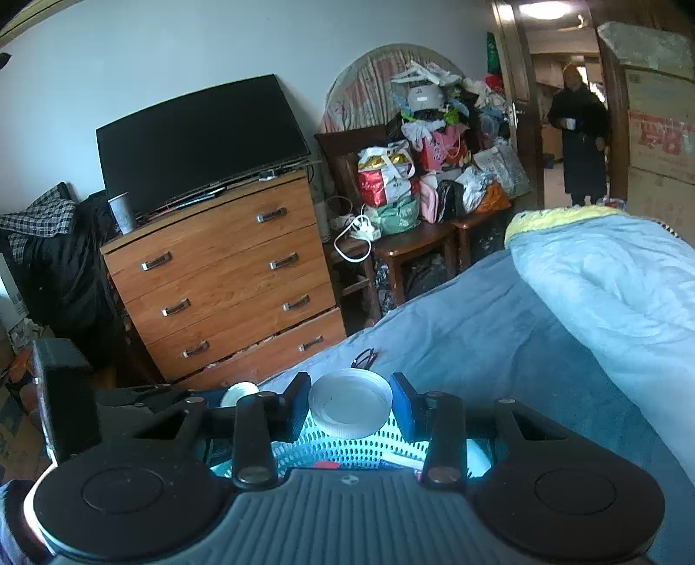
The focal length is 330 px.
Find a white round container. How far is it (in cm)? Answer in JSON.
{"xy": [348, 401], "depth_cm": 11.8}
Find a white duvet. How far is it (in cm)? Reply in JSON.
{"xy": [616, 279], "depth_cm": 56.3}
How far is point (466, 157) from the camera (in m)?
1.72
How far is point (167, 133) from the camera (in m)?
1.08
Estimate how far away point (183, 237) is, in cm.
101.8
